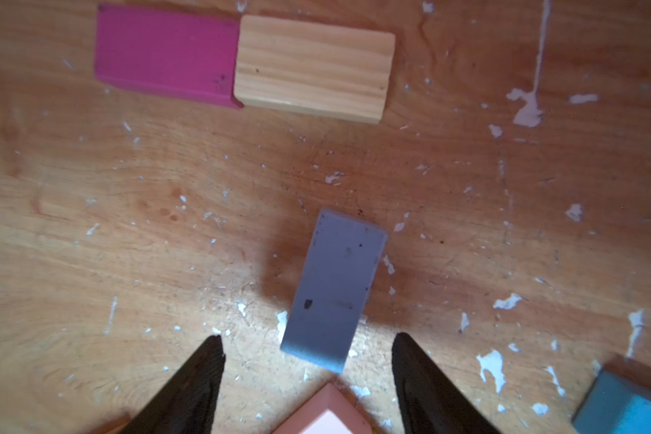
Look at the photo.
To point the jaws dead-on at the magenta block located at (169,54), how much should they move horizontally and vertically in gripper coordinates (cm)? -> To center the magenta block located at (169,54) on the tool axis, the gripper moves 5.8 cm to the left and 9.4 cm up.
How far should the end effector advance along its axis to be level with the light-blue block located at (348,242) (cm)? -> Looks like 2.2 cm.
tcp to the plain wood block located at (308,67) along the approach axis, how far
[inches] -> The plain wood block located at (308,67) is 1.8 in ahead.
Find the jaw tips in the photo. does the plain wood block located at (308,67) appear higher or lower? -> In the photo, the plain wood block located at (308,67) appears higher than the jaw tips.
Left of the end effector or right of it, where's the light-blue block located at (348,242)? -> Should be right.
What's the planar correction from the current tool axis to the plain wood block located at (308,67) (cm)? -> Aligning the claw with the plain wood block located at (308,67) in the gripper's own frame takes 0.2 cm to the left and 8.9 cm up.
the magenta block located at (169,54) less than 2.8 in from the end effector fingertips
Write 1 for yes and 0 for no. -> 0
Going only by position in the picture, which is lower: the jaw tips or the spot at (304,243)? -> The jaw tips are lower in the picture.
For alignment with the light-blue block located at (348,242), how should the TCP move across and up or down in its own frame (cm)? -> In the end effector's frame, pointing the fingers straight at the light-blue block located at (348,242) calls for a shift of 1.5 cm to the right and 3.0 cm up.
